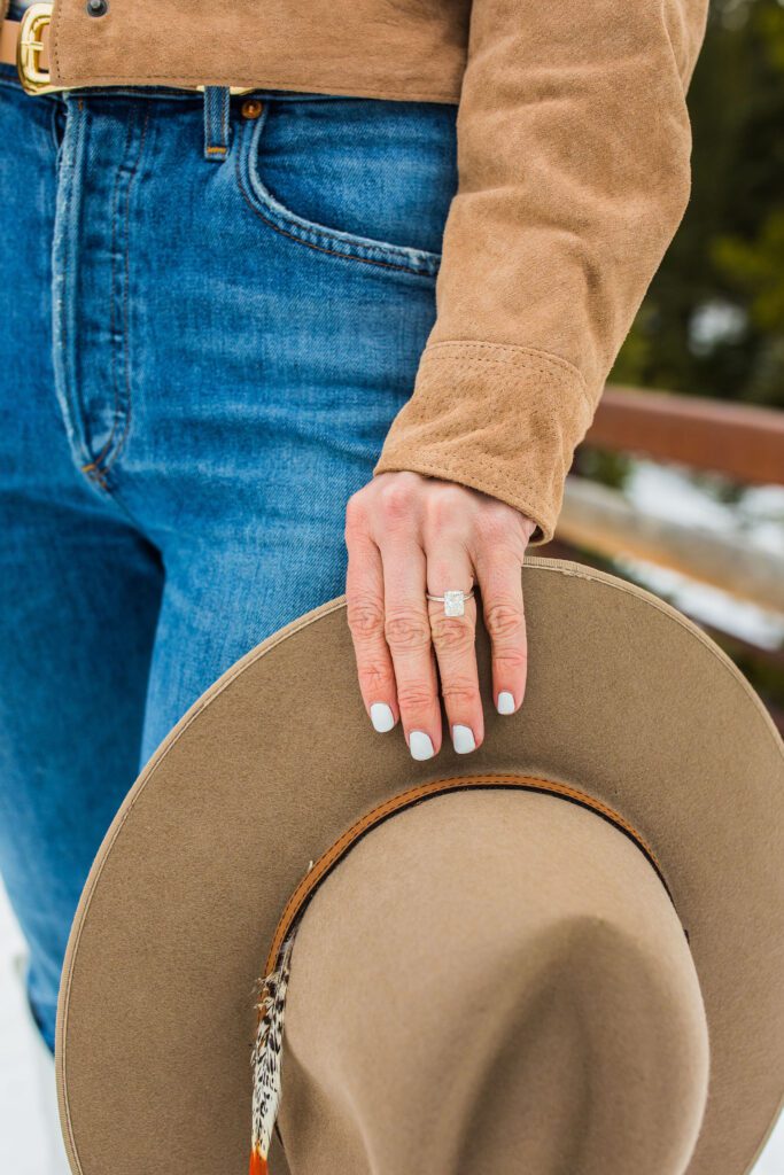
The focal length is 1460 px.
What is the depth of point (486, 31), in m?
0.89
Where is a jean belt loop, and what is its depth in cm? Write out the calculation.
Pixel: (216, 123)
Edge pixels: (216, 86), (216, 160)
Size in the image = 160 − 86 = 74 px
Real size ≈ 4.5 cm
Depth = focal length × real size / size in the image = 1460 × 4.5 / 74 = 88.8 cm
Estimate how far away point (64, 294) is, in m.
0.92
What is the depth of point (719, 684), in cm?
86.1
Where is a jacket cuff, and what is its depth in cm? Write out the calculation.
Pixel: (493, 425)
Edge pixels: (405, 403), (577, 443)
Size in the image = √((577 − 405)² + (443 − 403)²) = 177 px
Real size ≈ 10.2 cm
Depth = focal length × real size / size in the image = 1460 × 10.2 / 177 = 84.1 cm
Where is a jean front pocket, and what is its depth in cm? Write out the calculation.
Pixel: (354, 177)
Edge pixels: (237, 148), (450, 200)
Size in the image = √((450 − 237)² + (200 − 148)²) = 219 px
Real size ≈ 13.6 cm
Depth = focal length × real size / size in the image = 1460 × 13.6 / 219 = 90.7 cm
